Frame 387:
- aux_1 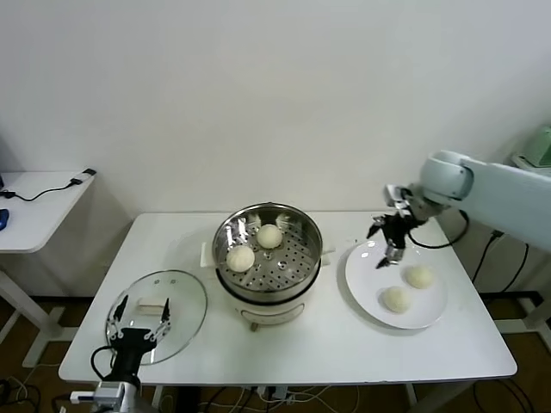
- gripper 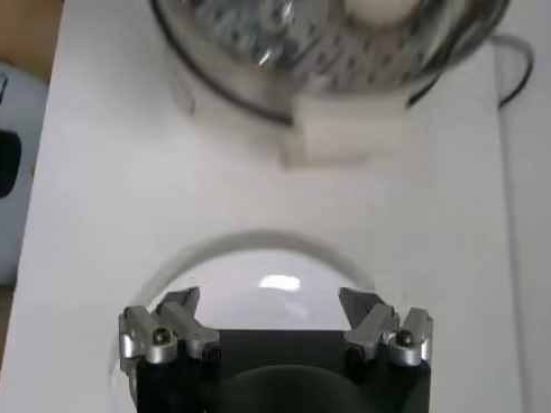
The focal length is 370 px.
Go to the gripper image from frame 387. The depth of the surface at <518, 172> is 0.503 meters.
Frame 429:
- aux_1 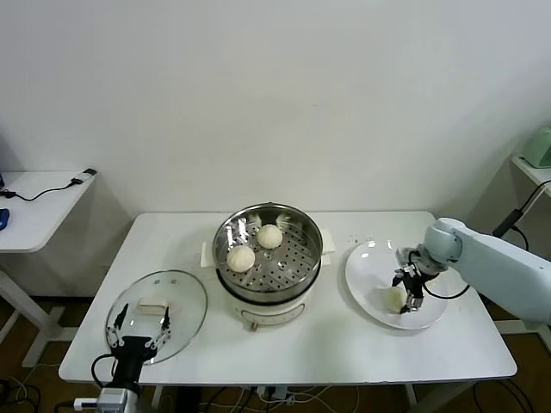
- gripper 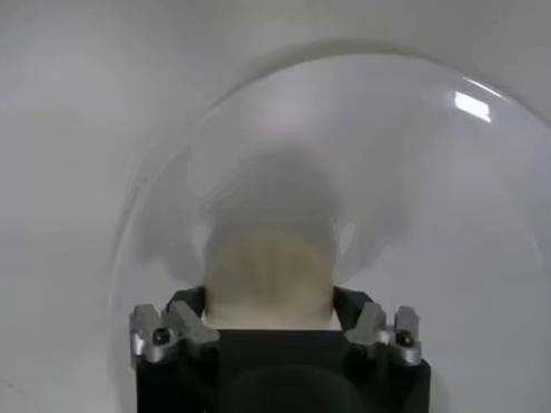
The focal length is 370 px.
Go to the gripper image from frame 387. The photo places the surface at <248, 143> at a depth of 0.451 meters.
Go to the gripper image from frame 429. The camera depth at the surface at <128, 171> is 0.235 meters.
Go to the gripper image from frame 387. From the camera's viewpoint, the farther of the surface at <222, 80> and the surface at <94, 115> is the surface at <94, 115>.
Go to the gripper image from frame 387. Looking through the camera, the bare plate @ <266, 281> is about 0.416 meters away.
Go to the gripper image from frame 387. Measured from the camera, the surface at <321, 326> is 0.426 meters away.
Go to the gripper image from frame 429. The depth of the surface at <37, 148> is 0.231 meters.
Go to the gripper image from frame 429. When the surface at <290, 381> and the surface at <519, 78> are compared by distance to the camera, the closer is the surface at <290, 381>.
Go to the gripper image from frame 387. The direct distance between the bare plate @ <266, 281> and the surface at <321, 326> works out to 0.084 meters.
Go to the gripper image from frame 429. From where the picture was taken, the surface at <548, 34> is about 0.262 meters away.
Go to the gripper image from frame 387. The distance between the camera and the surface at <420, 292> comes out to 0.457 meters.
